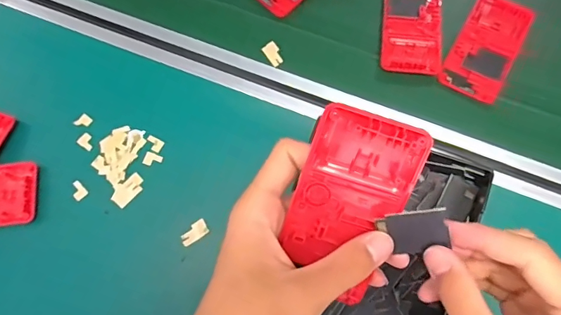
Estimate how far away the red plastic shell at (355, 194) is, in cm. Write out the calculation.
Edges: (357, 108), (301, 266)
Physical size ≈ 9.7 cm
Size in pixels = sqrt((357 - 301)^2 + (266 - 108)^2) = 168 px
Focal length ≈ 450 px
Distance = focal length * physical size / size in pixels = 450 * 9.7 / 168 = 26.0 cm
